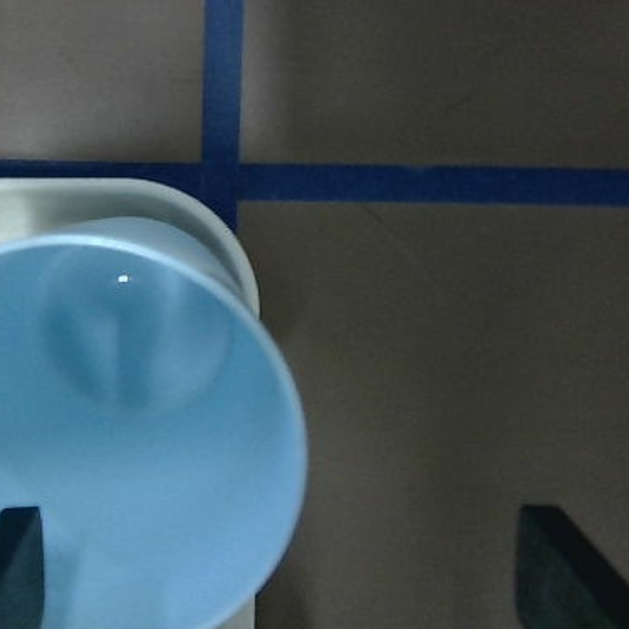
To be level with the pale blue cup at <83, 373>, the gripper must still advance 5.4 cm.
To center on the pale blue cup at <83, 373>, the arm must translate left.
